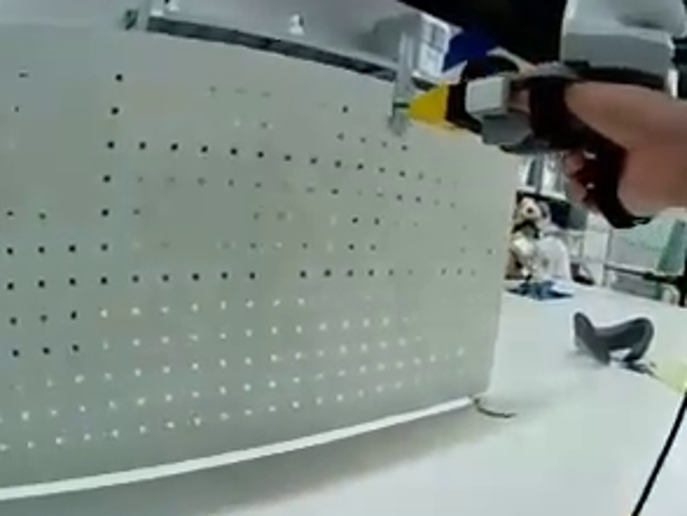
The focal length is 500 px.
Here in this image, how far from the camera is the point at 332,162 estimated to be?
1.486 feet

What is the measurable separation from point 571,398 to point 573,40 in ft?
1.847

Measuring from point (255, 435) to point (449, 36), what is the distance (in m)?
3.269

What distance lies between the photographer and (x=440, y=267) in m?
0.550

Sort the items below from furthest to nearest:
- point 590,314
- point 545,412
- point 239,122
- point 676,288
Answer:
point 676,288
point 590,314
point 545,412
point 239,122

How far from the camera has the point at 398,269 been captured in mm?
516

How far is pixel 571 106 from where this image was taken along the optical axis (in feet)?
0.809

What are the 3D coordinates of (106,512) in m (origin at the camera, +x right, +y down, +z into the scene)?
(-0.199, 0.196, 0.329)

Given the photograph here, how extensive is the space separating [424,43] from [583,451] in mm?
2935

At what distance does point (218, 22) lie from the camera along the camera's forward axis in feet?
7.005

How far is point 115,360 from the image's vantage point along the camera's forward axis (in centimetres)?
36.6

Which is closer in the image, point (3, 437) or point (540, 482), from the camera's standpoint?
point (3, 437)

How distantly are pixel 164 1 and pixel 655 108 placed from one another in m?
2.329

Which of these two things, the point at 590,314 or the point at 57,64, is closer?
the point at 57,64

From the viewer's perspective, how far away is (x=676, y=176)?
0.655 feet

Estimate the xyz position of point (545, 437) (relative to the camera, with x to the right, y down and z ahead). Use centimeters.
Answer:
(23.5, 20.9, 51.8)

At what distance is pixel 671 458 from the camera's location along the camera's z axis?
0.452 m

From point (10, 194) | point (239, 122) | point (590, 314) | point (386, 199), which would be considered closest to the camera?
point (10, 194)

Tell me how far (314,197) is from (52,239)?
231 mm

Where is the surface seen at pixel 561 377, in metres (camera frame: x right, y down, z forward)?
(0.360, 0.193, 0.744)

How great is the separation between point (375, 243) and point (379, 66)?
2.493 m

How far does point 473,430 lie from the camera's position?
535 millimetres

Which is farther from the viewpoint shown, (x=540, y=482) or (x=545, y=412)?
(x=545, y=412)
